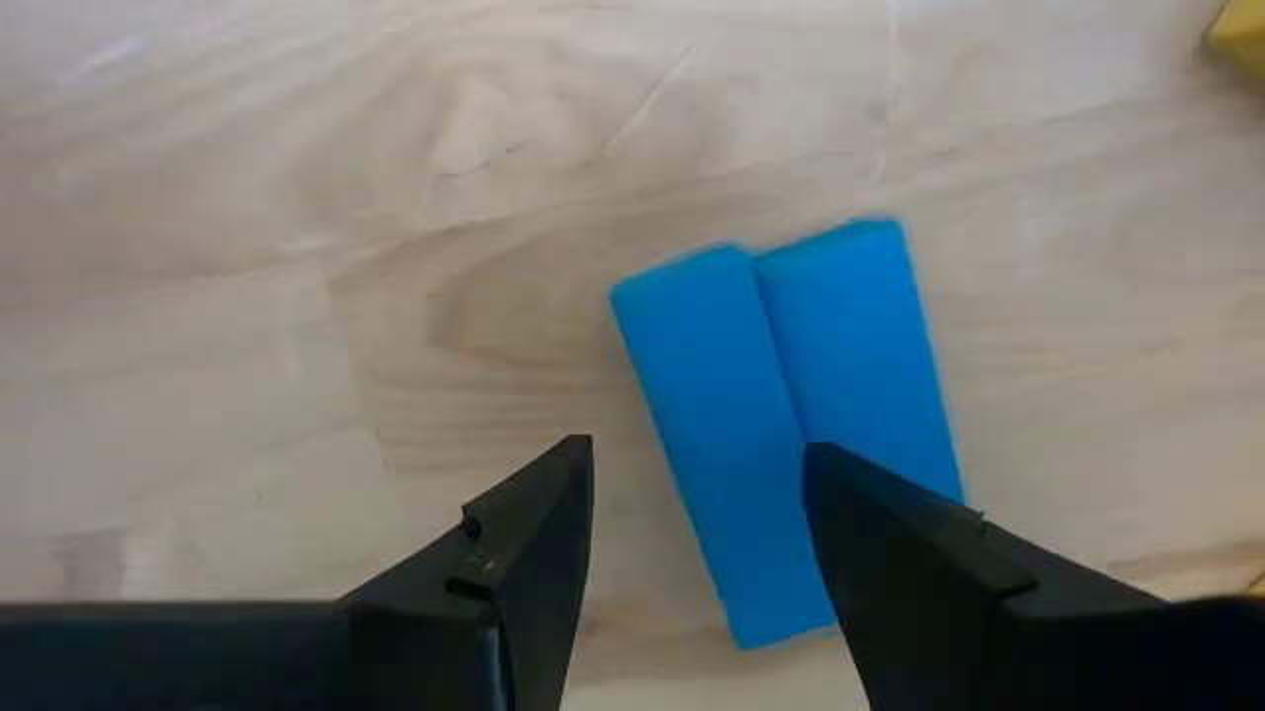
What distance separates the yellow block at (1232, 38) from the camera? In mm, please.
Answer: 104 mm
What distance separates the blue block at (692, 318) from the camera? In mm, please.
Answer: 107 mm
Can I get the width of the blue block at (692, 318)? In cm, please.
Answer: 2 cm
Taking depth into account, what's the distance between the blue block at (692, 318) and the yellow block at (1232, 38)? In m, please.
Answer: 0.10 m
